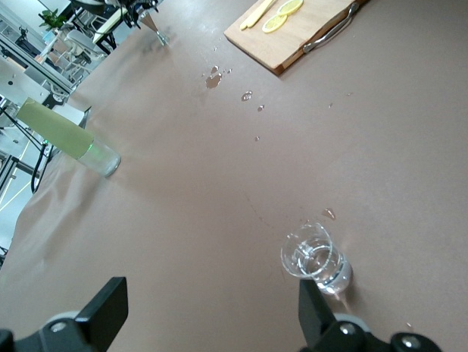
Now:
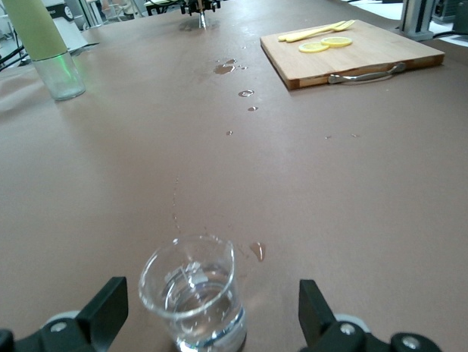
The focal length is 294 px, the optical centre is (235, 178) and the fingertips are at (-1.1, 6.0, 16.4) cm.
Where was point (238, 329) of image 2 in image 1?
[346, 264]
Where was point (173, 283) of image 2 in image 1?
[298, 258]
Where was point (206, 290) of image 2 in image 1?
[314, 253]
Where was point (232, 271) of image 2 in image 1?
[327, 237]
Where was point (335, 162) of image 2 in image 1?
[345, 124]
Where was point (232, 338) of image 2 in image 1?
[345, 270]
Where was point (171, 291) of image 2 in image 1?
[300, 263]
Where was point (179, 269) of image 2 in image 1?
[295, 250]
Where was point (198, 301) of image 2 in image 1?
[316, 261]
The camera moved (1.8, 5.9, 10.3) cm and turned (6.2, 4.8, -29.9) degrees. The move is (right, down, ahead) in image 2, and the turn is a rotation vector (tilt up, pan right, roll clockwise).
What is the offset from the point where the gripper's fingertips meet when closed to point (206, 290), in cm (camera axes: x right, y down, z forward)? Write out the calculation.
Match in image 1: (314, 253)
Lens distortion: small
Corrected for the turn = (314, 253) rotated by (-6.2, -4.8, 29.9) degrees = (235, 310)
Disparity in x = 235 - 206 = 29 px
Pixels from centre = 235 - 235 = 0 px
Depth = (focal length × move right - pixels from centre × move ahead) / disparity = (294 × 1.8 - 0 × 10.3) / 29 = (529.2 - 0) / 29 = 529.2 / 29 = 18.2 cm
Right of the camera = (x - centre x) × depth / focal length = (206 - 235) × 18.2 / 294 = -1.8 cm
Down from the camera = (y - centre y) × depth / focal length = (290 - 178) × 18.2 / 294 = 6.9 cm
From the fingertips = (right, down, depth) - fingertips = (-1.8, 6.9, 18.2) - (-1.1, 6.0, 16.4) = (-0.7, 0.9, 1.8) cm
If I closed now, would that point be between the fingertips? no
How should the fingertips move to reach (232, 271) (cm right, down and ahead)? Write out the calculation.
Match in image 1: (327, 237)
Lens distortion: small
Corrected for the turn = (327, 237) rotated by (-6.2, -4.8, 29.9) degrees = (254, 301)
Disparity in y = 301 - 271 = 30 px
Pixels from centre = 301 - 178 = 123 px
Depth = (focal length × move down - pixels from centre × move ahead) / disparity = (294 × 5.9 - 123 × 10.3) / 30 = (1734.6 - 1266.9) / 30 = 467.7 / 30 = 15.6 cm
Right of the camera = (x - centre x) × depth / focal length = (232 - 235) × 15.6 / 294 = -0.2 cm
Down from the camera = (y - centre y) × depth / focal length = (271 - 178) × 15.6 / 294 = 4.9 cm
From the fingertips = (right, down, depth) - fingertips = (-0.2, 4.9, 15.6) - (-1.1, 6.0, 16.4) = (0.9, -1.1, -0.8) cm
If I closed now, would that point be between the fingertips? maybe
